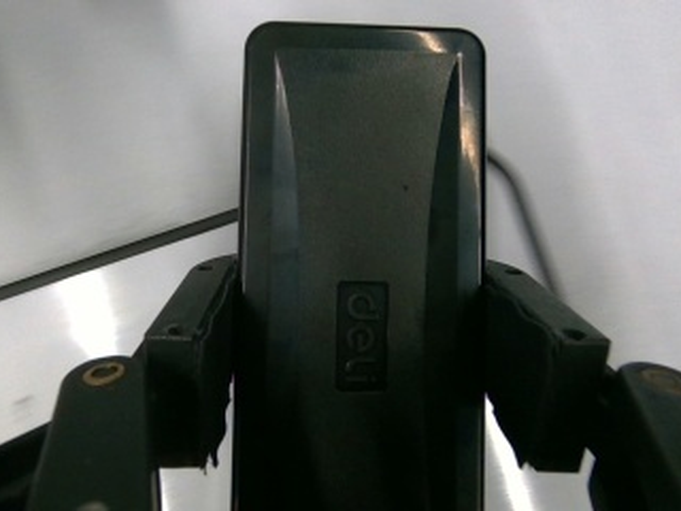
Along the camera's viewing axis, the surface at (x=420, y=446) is 8 cm out.
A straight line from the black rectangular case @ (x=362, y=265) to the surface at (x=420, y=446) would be 3 cm long.
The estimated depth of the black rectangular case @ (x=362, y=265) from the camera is 8 cm.
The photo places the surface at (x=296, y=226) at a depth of 8 cm.
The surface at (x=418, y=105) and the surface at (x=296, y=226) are 3 cm apart.
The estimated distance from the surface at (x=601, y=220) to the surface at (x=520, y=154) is 3 cm.
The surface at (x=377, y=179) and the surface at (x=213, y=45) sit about 7 cm from each other.
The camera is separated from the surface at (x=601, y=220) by 14 cm.
